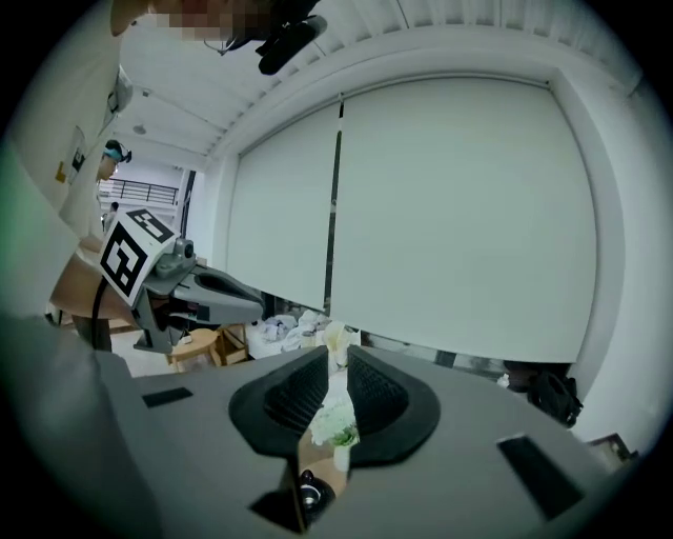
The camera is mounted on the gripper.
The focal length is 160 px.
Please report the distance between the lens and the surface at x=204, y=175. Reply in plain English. Seen from the camera, the surface at x=204, y=175 lies at a depth of 227.5 centimetres.
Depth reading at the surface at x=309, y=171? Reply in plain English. The scene depth at the surface at x=309, y=171 is 117.9 centimetres.
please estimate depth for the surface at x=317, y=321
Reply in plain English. From the lens, the surface at x=317, y=321 is about 110.6 centimetres away.
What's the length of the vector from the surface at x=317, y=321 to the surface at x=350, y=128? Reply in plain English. The estimated distance from the surface at x=350, y=128 to the surface at x=317, y=321 is 147.3 centimetres.
